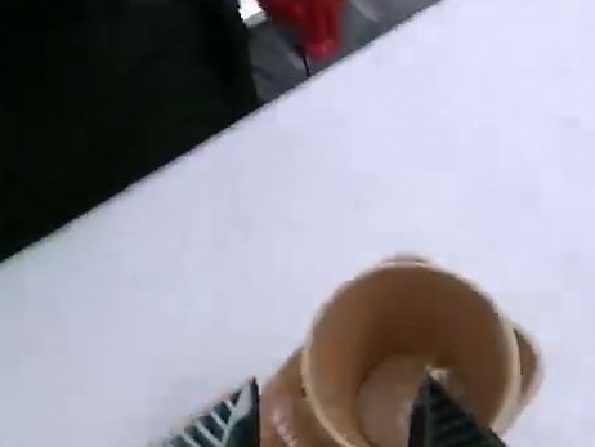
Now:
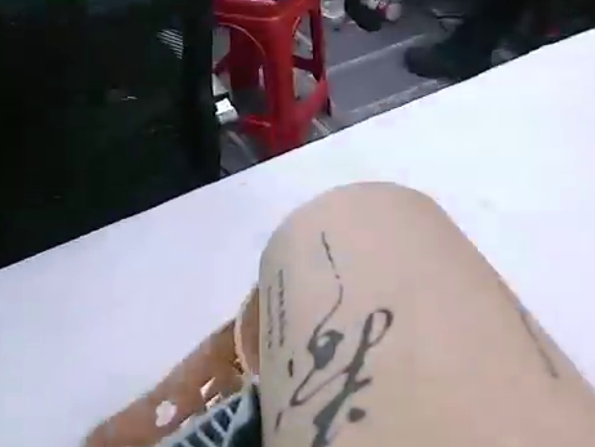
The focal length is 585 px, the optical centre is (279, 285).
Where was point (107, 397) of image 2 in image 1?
[179, 391]
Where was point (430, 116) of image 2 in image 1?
[517, 39]
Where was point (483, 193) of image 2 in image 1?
[583, 134]
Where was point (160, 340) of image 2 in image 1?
[227, 328]
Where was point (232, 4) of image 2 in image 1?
out of view
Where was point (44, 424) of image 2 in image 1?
[119, 422]
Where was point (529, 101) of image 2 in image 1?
out of view
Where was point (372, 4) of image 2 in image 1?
out of view
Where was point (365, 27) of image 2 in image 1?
out of view
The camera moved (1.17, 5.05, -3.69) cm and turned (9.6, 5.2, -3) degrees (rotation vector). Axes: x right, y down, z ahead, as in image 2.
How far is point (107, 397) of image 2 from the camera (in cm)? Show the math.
Match in image 1: (179, 391)
Lens distortion: small
With the camera's turn undone = (179, 391) rotated by (-9.6, -5.2, 3) degrees = (109, 493)
Disparity in y = 493 - 397 = 96 px
Pixels from centre = 493 - 285 = 208 px
Depth = (focal length * move down - pixels from centre * move ahead) / disparity = (585 * 5.05 - 208 * (-3.69)) / 96 = (2954.25 - (-767.52)) / 96 = 3721.77 / 96 = 38.8 cm
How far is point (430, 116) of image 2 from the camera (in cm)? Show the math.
Match in image 1: (517, 39)
Lens distortion: small
With the camera's turn undone = (517, 39) rotated by (-9.6, -5.2, 3) degrees = (456, 164)
Disparity in y = 164 - 116 = 48 px
Pixels from centre = 164 - 285 = -121 px
Depth = (focal length * move down - pixels from centre * move ahead) / disparity = (585 * 5.05 - (-121) * (-3.69)) / 48 = (2954.25 - 446.49) / 48 = 2507.76 / 48 = 52.2 cm
